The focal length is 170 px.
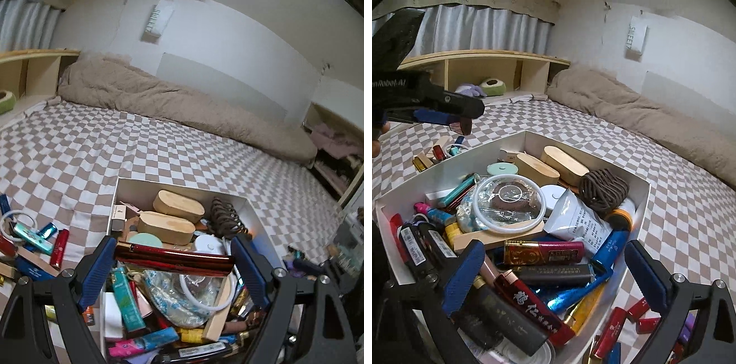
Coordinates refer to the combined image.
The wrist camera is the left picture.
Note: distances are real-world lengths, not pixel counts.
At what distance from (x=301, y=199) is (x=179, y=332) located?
858 mm

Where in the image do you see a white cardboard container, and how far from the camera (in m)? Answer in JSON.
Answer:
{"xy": [182, 189], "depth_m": 0.306}

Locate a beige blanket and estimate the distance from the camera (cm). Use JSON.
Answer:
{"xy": [174, 101], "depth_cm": 92.5}

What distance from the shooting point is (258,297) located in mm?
65

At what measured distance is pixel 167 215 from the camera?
268 millimetres

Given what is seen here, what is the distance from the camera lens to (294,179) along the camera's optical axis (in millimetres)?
926

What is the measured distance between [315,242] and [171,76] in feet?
4.18

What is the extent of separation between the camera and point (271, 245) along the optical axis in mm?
256

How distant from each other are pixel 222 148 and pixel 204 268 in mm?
816

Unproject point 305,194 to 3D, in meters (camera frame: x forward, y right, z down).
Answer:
(0.820, 0.727, 0.057)

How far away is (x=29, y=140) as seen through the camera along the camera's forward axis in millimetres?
388

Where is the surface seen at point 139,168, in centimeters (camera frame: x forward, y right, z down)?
(50.5, -12.7, -4.2)

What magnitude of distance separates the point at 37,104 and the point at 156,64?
0.81 m

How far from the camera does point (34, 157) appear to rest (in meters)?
0.35

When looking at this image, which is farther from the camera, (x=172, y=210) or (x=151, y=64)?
(x=151, y=64)

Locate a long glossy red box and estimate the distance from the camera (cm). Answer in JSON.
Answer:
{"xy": [179, 262], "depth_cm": 10.4}

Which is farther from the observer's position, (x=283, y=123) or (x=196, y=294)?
(x=283, y=123)

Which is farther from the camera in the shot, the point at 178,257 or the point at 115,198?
the point at 115,198

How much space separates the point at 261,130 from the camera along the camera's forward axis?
1009 mm

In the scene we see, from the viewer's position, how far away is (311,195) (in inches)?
33.01
